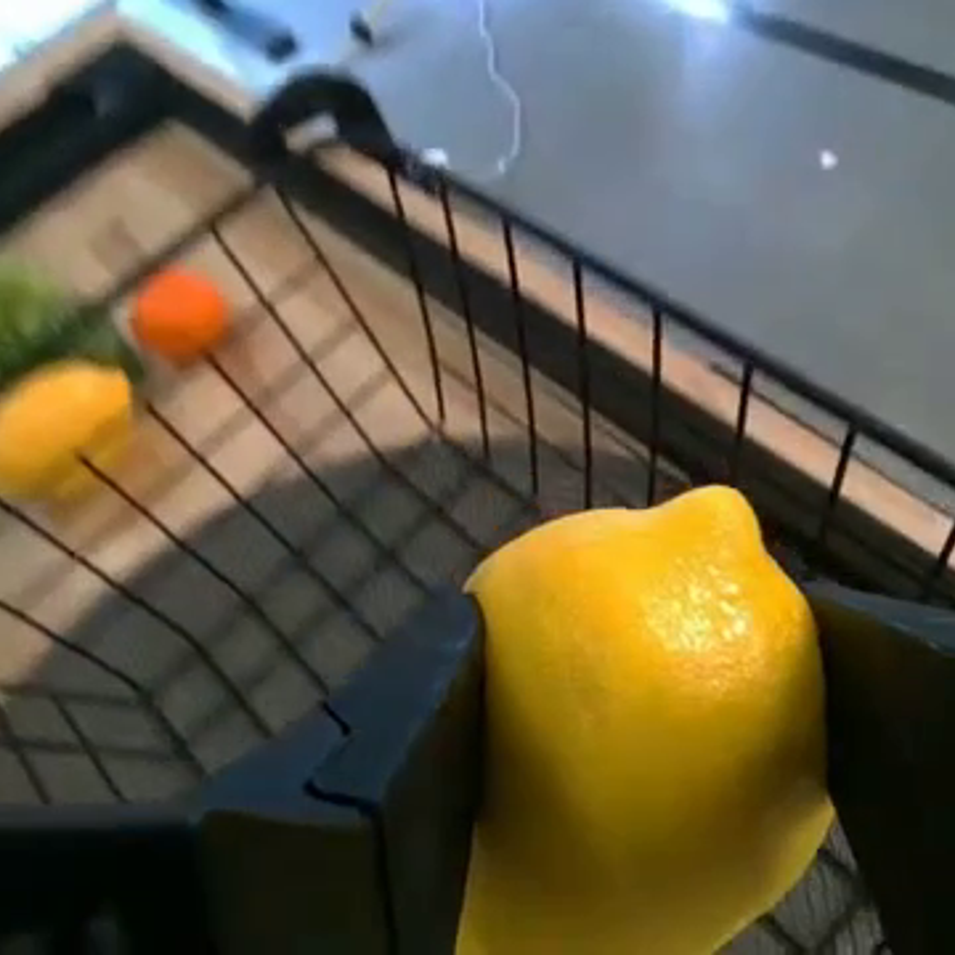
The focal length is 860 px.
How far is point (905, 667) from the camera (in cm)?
7.8
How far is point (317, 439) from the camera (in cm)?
37.8
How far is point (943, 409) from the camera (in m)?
1.30
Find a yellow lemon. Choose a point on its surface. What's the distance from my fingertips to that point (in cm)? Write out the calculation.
Where the fingertips would meet: pixel (641, 626), depth ≈ 10.9 cm
Yellow lemon: pixel (59, 415), depth ≈ 36.8 cm
Forward = object depth − fingertip depth = 36.8 − 10.9 = 25.9 cm
Right of the fingertips ≈ -22.6 cm
Down from the fingertips ≈ -4.7 cm
Straight-line distance = √(forward² + right² + down²) = √(25.9² + (-22.6)² + (-4.7)²) = 34.7 cm
